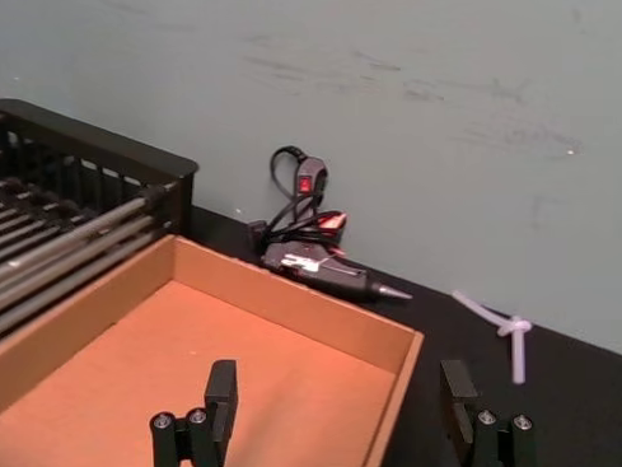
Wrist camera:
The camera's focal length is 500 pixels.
What distance separates the spot at pixel (522, 54) from the camera?
The spot at pixel (522, 54) appears at a camera distance of 34.4cm.
Please tell me the depth of the spot at pixel (143, 237) as seen from the camera.
In this image, the depth of the spot at pixel (143, 237) is roughly 36.5cm.
How far is the spot at pixel (541, 73) from me, looking through this camera?
The spot at pixel (541, 73) appears at a camera distance of 34.4cm.
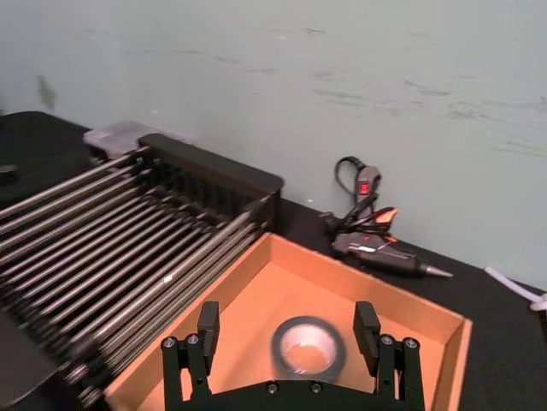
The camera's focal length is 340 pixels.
What distance separates the spot at pixel (113, 282) from the camera?
The spot at pixel (113, 282) appears at a camera distance of 34.0cm.
Please tell me the depth of the spot at pixel (334, 264) as seen from the camera.
In this image, the depth of the spot at pixel (334, 264) is roughly 32.7cm.
How far is the spot at pixel (484, 51) from me, looking through this camera?
The spot at pixel (484, 51) appears at a camera distance of 27.7cm.
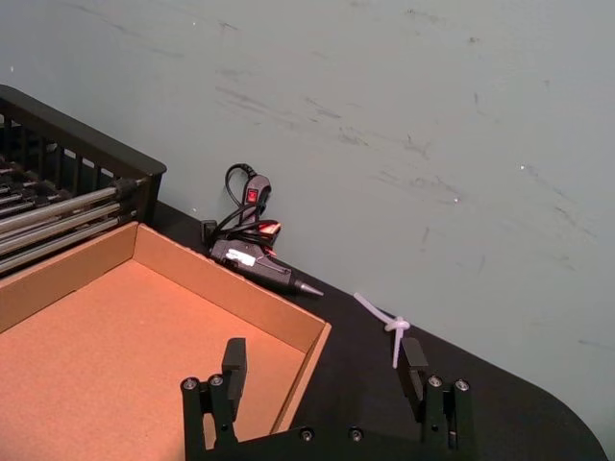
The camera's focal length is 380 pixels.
What distance separates the spot at pixel (497, 60) from the camera?
The spot at pixel (497, 60) appears at a camera distance of 31.6cm.
Please tell me the depth of the spot at pixel (352, 186) as seen from the camera.
In this image, the depth of the spot at pixel (352, 186) is roughly 39.4cm.
How far is the spot at pixel (406, 322) from me, looking through this camera?
The spot at pixel (406, 322) appears at a camera distance of 39.3cm.
